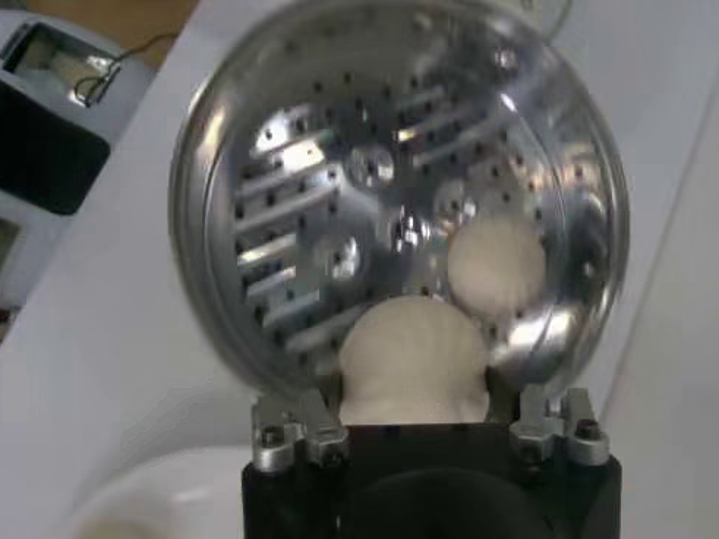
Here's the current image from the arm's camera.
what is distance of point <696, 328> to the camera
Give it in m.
0.543
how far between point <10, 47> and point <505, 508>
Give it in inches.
50.1
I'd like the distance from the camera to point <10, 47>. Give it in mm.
1034
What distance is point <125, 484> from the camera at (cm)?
44.5
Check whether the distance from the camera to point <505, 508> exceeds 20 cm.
No.
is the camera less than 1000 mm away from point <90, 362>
Yes.
